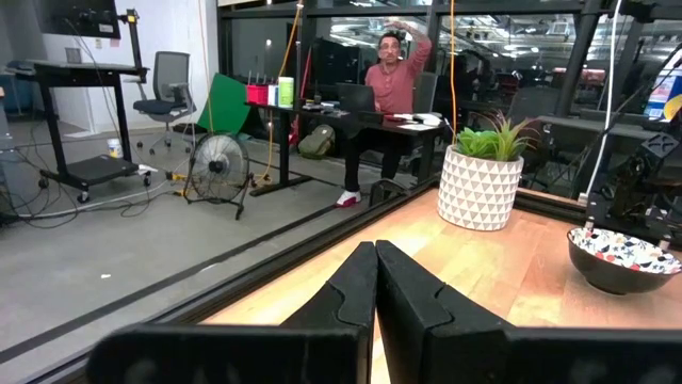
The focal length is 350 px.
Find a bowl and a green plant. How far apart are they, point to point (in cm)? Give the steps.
Bowl: pixel (635, 275), depth ≈ 39.7 cm
Green plant: pixel (498, 144), depth ≈ 58.3 cm
Gap in the image plane ≈ 19.6 cm
Depth gap = 58.3 − 39.7 = 18.6 cm
Straight-line distance = √(gap in the image plane² + depth gap²) = √(19.6² + 18.6²) = 27.0 cm
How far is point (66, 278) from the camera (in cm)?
166.8
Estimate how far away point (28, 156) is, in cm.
294.8
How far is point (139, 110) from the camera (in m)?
3.185
